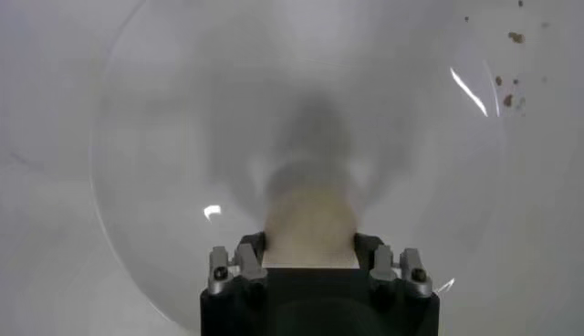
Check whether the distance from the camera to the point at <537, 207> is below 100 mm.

No.

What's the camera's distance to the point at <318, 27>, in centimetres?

The camera is 23.2 cm from the point at <318, 27>.

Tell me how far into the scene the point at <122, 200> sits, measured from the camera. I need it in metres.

Roughly 0.212 m.

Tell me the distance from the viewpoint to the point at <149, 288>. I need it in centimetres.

Maybe 21.4 cm.

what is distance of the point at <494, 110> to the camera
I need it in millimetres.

Roughly 244 mm.

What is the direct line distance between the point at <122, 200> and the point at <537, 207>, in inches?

Estimated: 14.2 in.

